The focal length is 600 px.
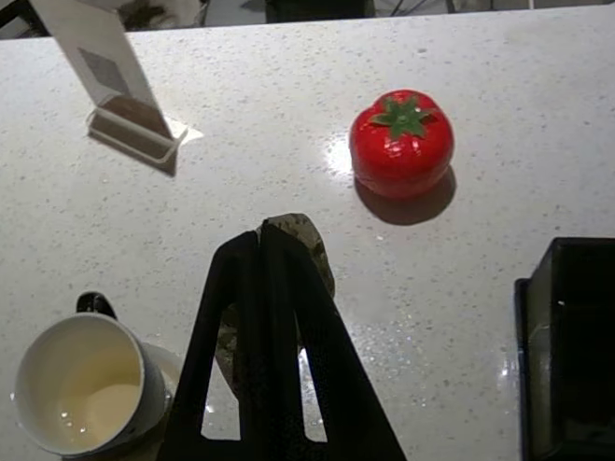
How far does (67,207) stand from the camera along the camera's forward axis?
531 millimetres

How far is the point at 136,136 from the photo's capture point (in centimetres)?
55.4

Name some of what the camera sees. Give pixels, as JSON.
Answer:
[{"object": "grey-green tea bag", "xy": [313, 247]}]

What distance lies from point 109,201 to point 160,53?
17.1 centimetres

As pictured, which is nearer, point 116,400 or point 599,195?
point 116,400

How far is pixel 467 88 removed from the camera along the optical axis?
541 mm

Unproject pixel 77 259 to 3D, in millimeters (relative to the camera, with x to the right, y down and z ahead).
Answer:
(-202, 26, 505)

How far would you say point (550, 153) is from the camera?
50.3 cm

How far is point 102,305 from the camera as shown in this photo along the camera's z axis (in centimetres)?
41.7

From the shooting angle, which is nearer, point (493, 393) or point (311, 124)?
point (493, 393)

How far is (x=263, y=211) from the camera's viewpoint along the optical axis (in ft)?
1.657

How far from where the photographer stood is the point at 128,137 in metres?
0.556

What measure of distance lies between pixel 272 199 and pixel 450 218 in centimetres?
14.1

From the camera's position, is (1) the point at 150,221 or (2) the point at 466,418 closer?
(2) the point at 466,418

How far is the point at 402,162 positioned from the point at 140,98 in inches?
8.78

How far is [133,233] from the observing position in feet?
1.674

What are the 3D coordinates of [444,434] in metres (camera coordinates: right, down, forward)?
(0.090, 0.137, 0.411)

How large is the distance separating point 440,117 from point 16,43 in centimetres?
47.1
